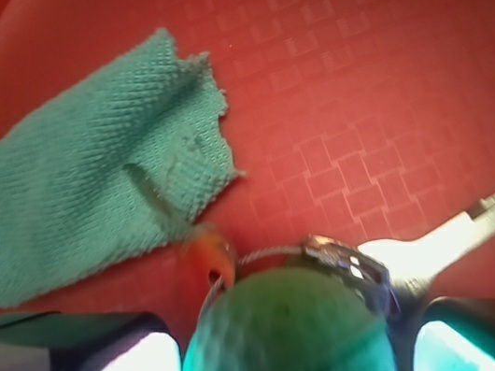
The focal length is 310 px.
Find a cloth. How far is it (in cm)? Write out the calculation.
Position in the image: (75, 216)
Endpoints: (52, 100), (148, 250)
Size in the image = √((148 - 52)² + (250 - 100)²) = 178 px
Actual size ≈ 5.3 cm
Depth = focal length × actual size / size in the image = 310 × 5.3 / 178 = 9.2 cm
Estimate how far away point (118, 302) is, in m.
0.094
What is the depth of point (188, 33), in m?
0.095
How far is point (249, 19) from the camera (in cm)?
9.3
